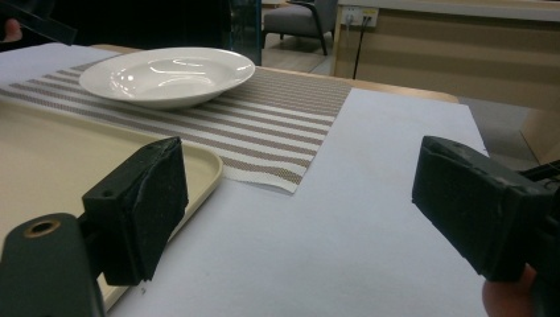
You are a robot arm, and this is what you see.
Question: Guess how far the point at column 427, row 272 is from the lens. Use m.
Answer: The distance between the lens and the point at column 427, row 272 is 0.170 m.

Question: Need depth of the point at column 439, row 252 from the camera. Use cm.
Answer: Along the camera's viewing axis, the point at column 439, row 252 is 18.2 cm out.

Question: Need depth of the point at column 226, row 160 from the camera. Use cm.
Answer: The point at column 226, row 160 has a depth from the camera of 26.2 cm.

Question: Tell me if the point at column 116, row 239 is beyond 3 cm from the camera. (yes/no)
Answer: yes

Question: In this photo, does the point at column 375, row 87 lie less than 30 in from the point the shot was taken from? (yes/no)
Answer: yes

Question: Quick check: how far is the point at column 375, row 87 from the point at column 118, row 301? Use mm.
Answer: A straight line from the point at column 375, row 87 to the point at column 118, row 301 would be 462 mm long.

